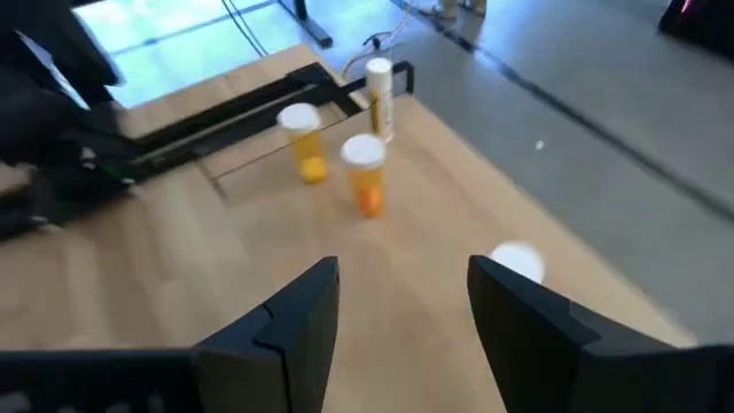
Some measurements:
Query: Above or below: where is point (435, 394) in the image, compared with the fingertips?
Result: Point (435, 394) appears below the fingertips in the image.
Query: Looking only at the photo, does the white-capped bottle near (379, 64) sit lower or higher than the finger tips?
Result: The white-capped bottle near (379, 64) is higher in the photo.
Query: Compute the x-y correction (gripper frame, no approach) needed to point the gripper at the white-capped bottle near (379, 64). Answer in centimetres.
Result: The alignment correction needed for the white-capped bottle near (379, 64) in the end effector's frame is 0.8 centimetres to the left and 5.7 centimetres up.
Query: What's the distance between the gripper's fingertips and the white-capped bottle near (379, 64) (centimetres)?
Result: From the end effector fingertips to the white-capped bottle near (379, 64) it is 20.2 centimetres.
